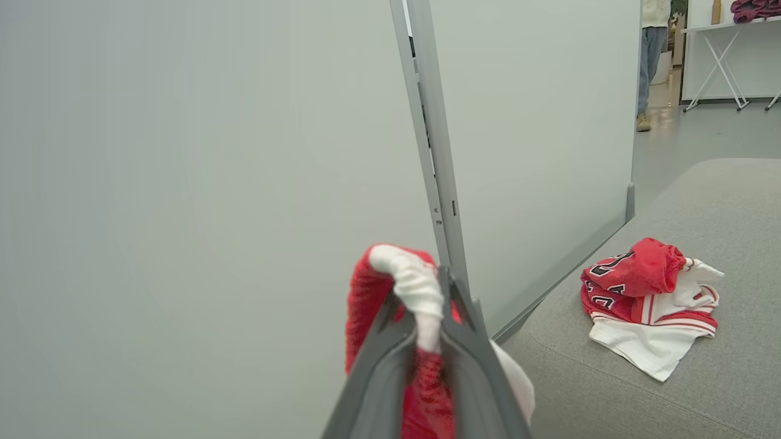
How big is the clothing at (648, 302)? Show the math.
True size ≈ 17.3 cm
Edges: (617, 353), (680, 252)
Size in pixels = sqrt((680 - 617)^2 + (353 - 252)^2) = 119 px
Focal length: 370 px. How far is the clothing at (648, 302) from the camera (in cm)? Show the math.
Depth = focal length * true size / size in pixels = 370 * 17.3 / 119 = 53.8 cm
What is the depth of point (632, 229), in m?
0.846
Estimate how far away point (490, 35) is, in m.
0.762
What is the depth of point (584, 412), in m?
0.544
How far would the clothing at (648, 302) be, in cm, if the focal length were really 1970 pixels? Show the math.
Depth = focal length * true size / size in pixels = 1970 * 17.3 / 119 = 286.4 cm
